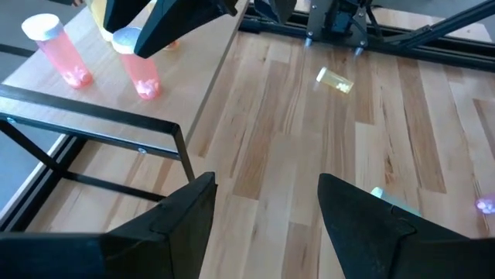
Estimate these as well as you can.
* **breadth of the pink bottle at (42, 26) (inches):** 0.9
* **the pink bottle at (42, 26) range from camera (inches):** 7.7
